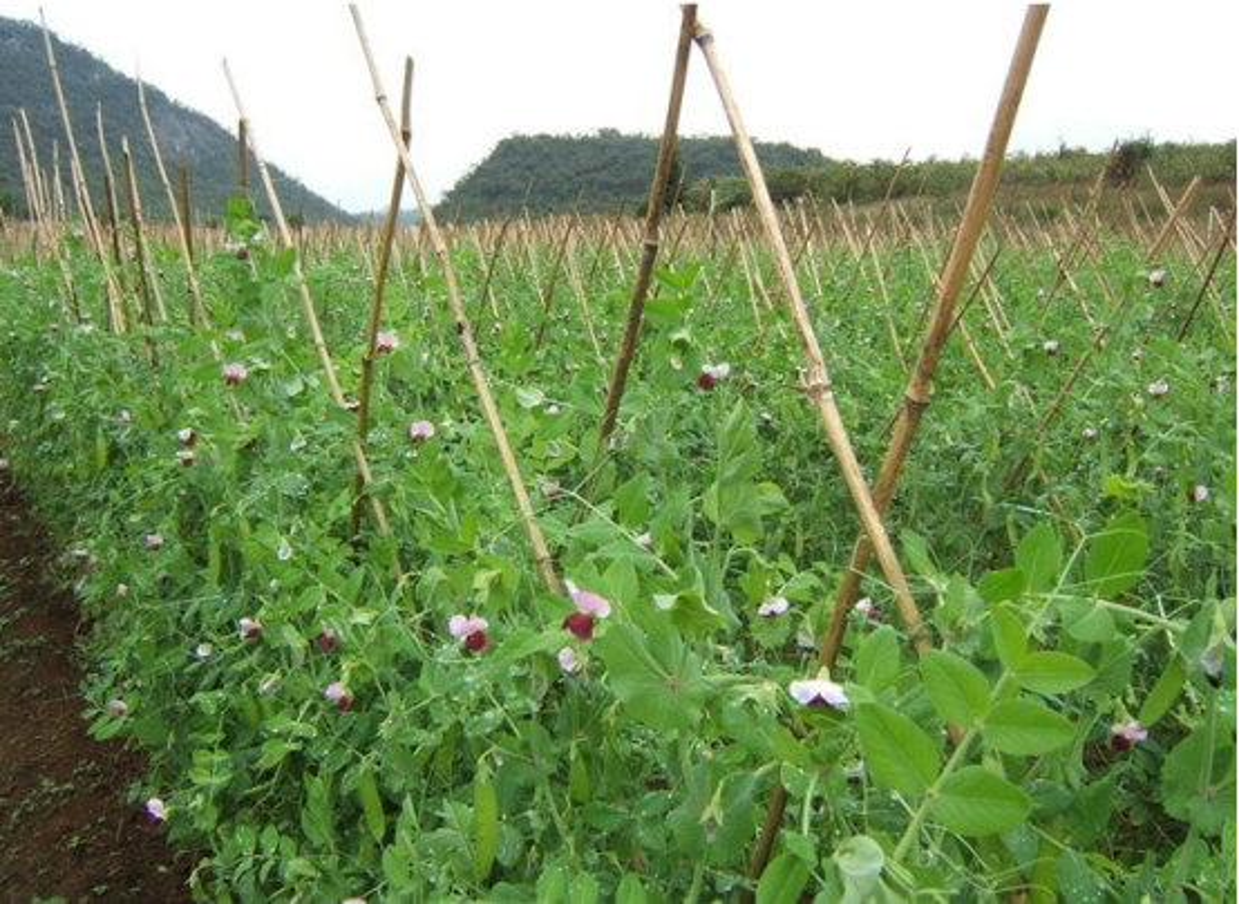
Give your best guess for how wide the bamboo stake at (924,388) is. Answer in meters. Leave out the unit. 0.02
